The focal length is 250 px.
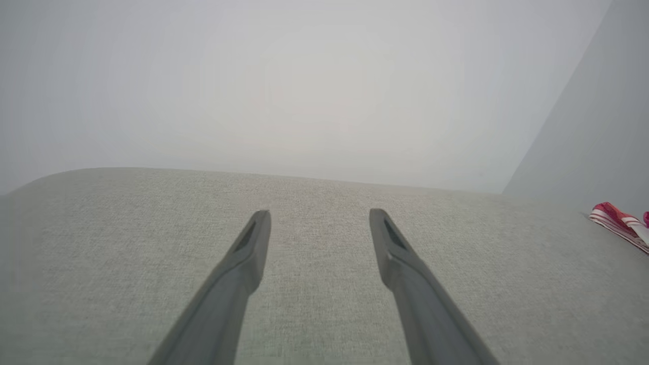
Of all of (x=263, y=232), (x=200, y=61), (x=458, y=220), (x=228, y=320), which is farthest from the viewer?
(x=200, y=61)

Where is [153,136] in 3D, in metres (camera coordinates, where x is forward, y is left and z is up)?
(0.505, 0.352, 0.080)

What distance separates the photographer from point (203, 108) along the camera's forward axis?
48.9cm

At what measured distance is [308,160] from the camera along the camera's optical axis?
576 millimetres

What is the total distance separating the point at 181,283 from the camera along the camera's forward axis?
0.192 metres

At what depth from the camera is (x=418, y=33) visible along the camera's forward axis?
46.0 cm

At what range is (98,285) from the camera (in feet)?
0.598

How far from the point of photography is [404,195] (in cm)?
33.6

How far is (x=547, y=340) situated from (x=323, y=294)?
174mm

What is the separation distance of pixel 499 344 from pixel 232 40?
0.530 metres

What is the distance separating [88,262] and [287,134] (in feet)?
1.288

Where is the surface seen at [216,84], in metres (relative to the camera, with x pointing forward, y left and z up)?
(0.470, 0.205, 0.172)

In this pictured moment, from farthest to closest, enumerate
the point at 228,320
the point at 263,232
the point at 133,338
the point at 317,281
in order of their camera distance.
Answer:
the point at 317,281 → the point at 133,338 → the point at 263,232 → the point at 228,320

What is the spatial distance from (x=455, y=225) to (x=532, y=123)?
1.630 feet

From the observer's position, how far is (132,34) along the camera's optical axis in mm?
411

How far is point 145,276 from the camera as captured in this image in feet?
0.633

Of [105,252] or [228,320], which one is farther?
[105,252]

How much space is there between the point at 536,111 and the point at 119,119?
91.3cm

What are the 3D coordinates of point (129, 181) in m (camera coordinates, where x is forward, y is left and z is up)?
(0.310, 0.248, -0.008)

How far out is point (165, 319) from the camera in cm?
16.7

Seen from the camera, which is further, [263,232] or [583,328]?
[583,328]

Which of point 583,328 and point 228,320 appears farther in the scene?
point 583,328

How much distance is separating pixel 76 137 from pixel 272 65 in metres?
0.428
